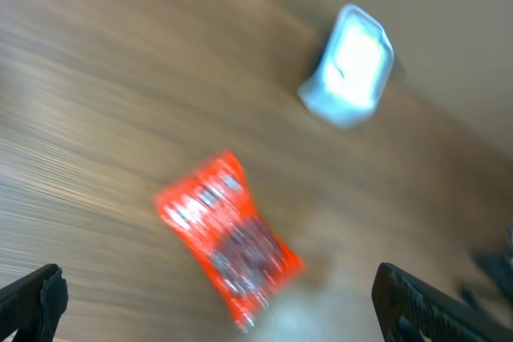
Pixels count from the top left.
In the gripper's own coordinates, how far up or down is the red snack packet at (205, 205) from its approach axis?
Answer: 110mm down
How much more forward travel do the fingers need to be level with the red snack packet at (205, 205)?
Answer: 217mm
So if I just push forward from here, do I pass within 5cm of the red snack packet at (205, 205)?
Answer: no
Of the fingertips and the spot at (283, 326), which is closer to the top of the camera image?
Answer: the fingertips
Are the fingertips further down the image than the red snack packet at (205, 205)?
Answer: yes
